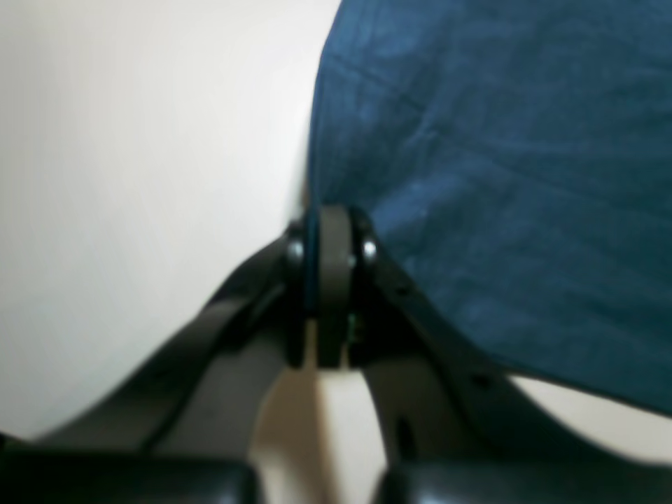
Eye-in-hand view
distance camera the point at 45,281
16.8 centimetres
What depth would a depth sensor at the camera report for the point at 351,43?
17.8 centimetres
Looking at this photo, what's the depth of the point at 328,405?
16.3 centimetres
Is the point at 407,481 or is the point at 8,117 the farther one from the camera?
the point at 8,117
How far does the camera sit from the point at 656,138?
19.4 centimetres
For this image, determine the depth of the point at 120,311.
16.7 centimetres
